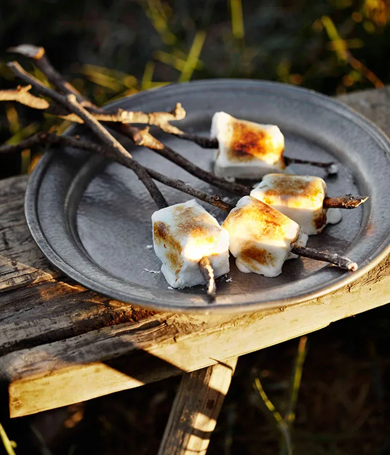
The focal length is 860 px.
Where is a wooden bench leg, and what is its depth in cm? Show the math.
Location: (196, 409)
Opposite edges: (172, 454), (235, 357)
Apparent span = √((235 - 172)² + (454 - 357)²) = 116 px
True span ≈ 5.8 cm
Distance = focal length × true span / apparent span = 860 × 5.8 / 116 = 43.0 cm
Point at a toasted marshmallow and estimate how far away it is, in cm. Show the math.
Location: (298, 200)
Opposite edges: (261, 181), (338, 221)
Apparent span = √((338 - 261)² + (221 - 181)²) = 87 px
True span ≈ 4.2 cm
Distance = focal length × true span / apparent span = 860 × 4.2 / 87 = 41.5 cm
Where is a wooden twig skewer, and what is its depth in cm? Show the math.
Location: (325, 257)
Opposite edges: (292, 247), (357, 266)
Apparent span = √((357 - 292)² + (266 - 247)²) = 68 px
True span ≈ 3.0 cm
Distance = focal length × true span / apparent span = 860 × 3.0 / 68 = 37.9 cm
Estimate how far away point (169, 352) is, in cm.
38.4
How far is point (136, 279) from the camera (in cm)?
40.3
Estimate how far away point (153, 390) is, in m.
0.564
